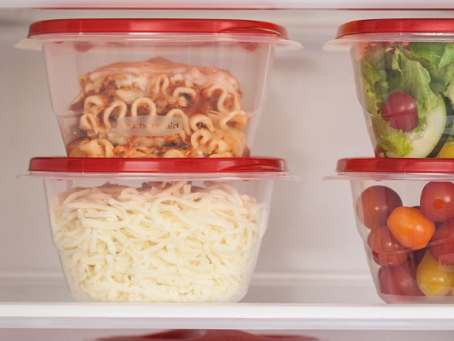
How long is the baked pasta with sauce, measured along its longest visible side? Answer: 10.9 cm
